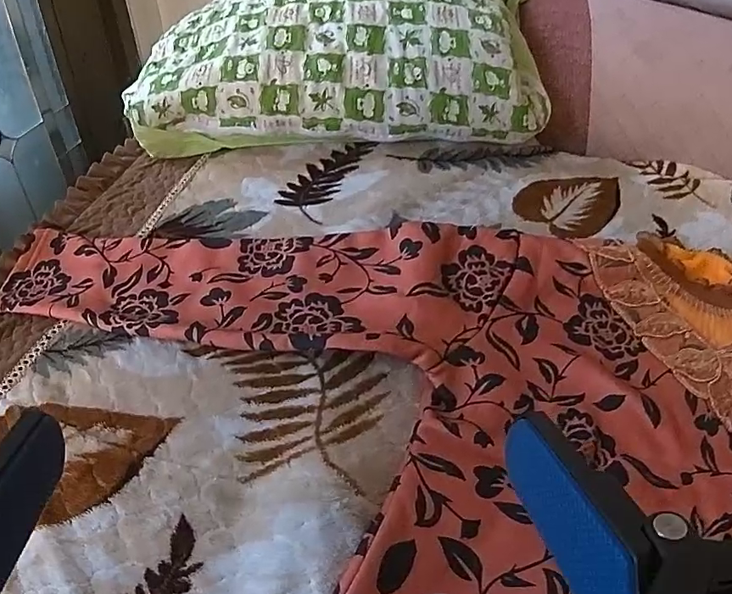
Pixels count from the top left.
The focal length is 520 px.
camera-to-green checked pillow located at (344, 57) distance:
549 mm
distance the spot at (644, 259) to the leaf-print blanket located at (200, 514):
435 mm
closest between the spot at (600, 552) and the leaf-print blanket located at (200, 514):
the spot at (600, 552)
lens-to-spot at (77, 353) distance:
387 mm
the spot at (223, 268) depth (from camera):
467 mm
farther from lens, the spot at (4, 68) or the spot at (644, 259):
the spot at (4, 68)
